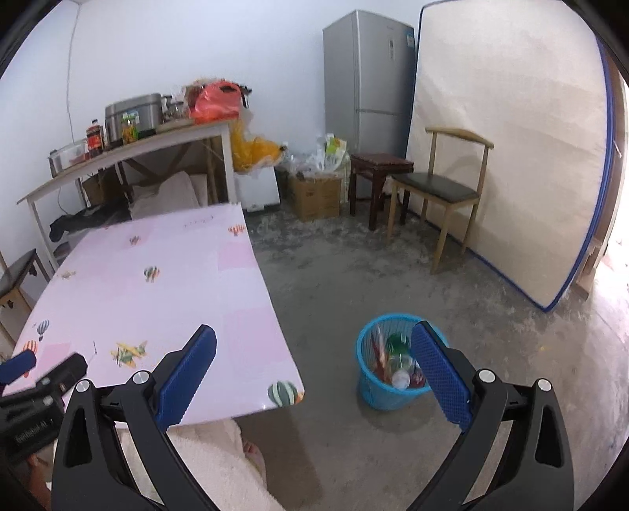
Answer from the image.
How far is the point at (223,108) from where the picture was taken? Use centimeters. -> Approximately 88.4 centimeters.
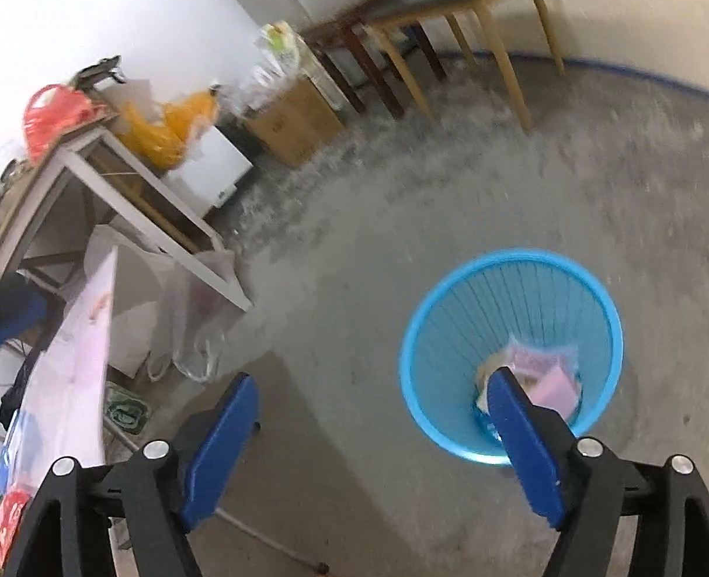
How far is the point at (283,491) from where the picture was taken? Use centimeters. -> Approximately 63.3 centimeters.
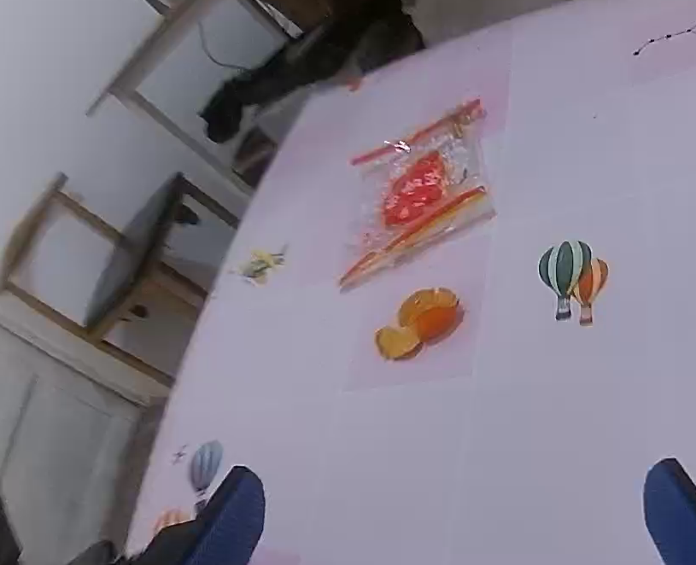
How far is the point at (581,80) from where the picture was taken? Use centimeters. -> Approximately 33.5 centimeters.
